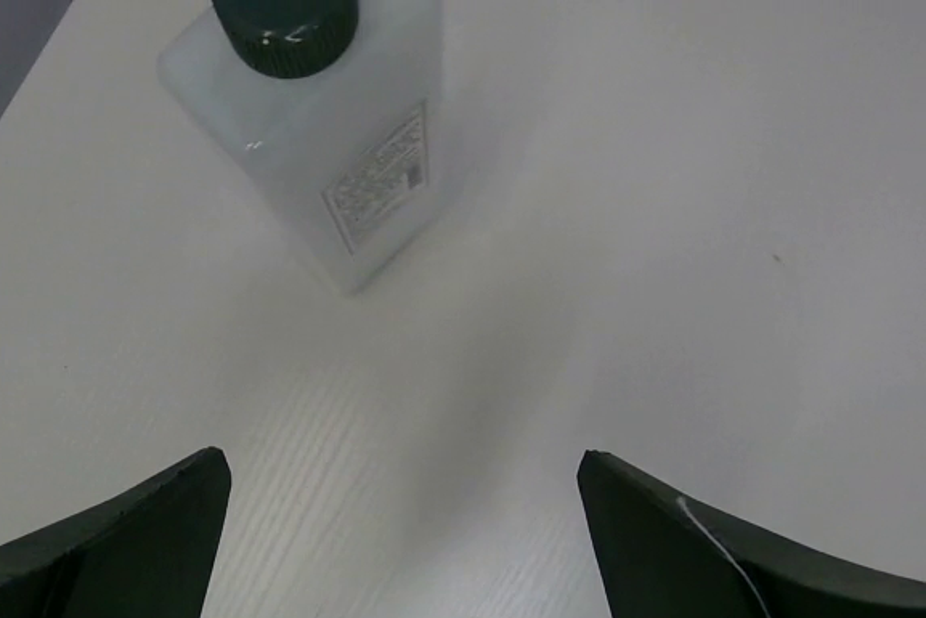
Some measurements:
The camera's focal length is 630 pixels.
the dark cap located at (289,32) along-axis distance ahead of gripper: 8 cm
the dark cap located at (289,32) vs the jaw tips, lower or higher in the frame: higher
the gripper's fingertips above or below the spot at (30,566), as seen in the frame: above
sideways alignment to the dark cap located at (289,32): left 3 cm
